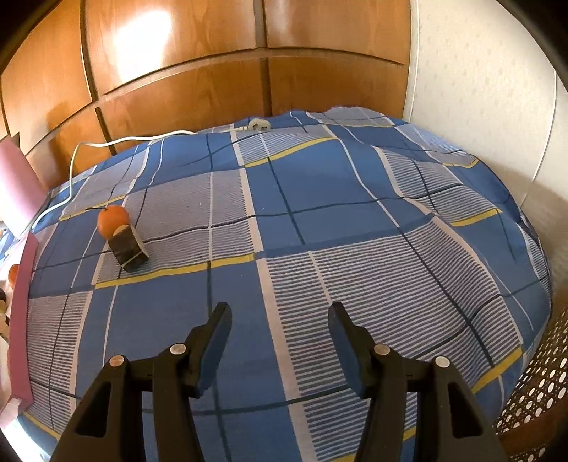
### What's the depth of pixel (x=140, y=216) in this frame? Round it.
22 centimeters

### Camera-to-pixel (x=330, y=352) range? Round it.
12 centimeters

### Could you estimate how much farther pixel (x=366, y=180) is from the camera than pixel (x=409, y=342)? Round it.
12 centimeters

